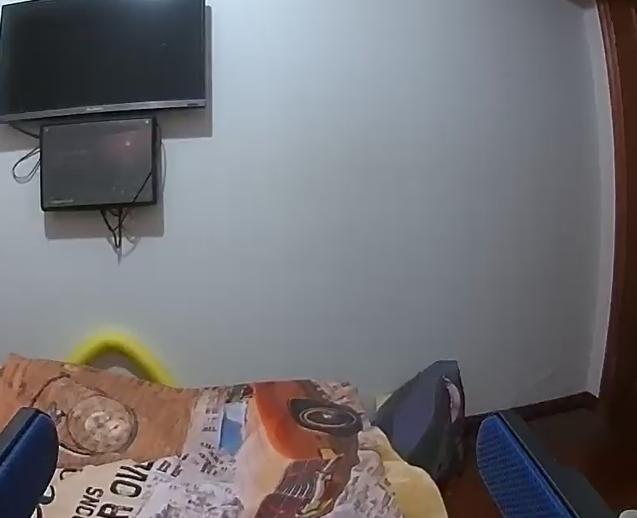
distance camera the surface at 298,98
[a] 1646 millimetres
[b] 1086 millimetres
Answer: a
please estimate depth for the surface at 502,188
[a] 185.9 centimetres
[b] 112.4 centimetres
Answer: a
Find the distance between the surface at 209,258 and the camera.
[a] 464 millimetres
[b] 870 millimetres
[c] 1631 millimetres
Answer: c
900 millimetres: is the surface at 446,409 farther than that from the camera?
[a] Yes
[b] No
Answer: a
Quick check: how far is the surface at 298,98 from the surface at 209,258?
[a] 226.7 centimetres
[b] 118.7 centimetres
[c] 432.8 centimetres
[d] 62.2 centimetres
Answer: d
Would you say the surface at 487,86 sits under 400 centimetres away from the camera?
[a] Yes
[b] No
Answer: a
